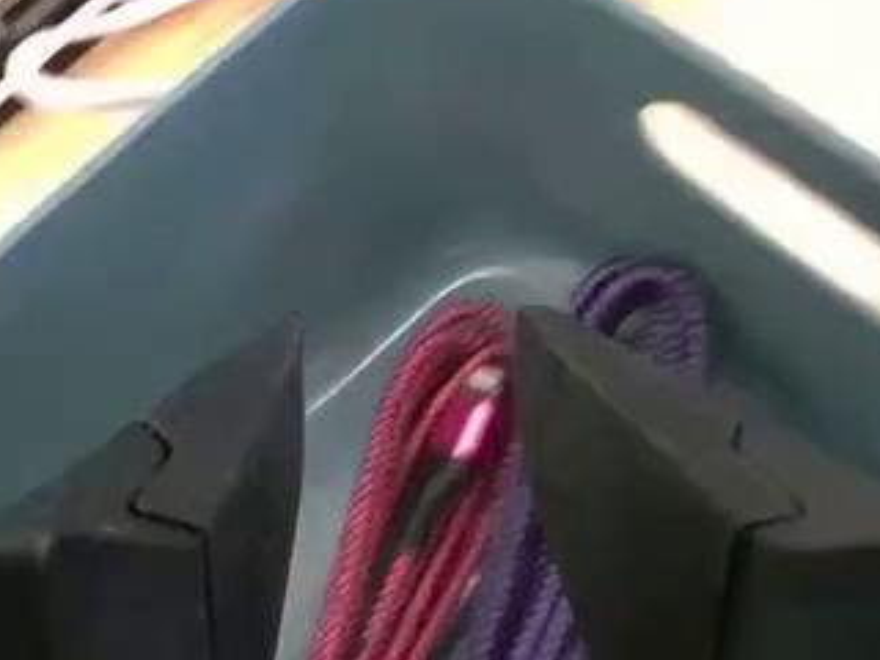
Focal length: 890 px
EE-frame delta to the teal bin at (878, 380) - 6.5 centimeters to the right, 1.0 centimeters down, 1.0 centimeters forward.
